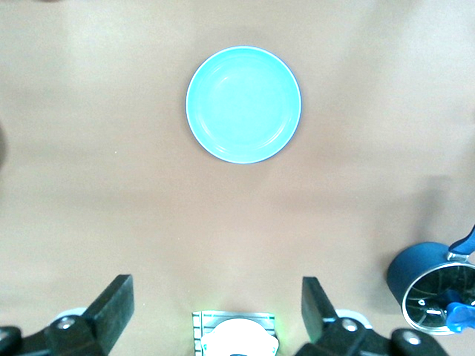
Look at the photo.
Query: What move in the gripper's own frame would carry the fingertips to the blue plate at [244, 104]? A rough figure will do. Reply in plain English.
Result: 24 mm right, 151 mm up and 372 mm forward from the fingertips.
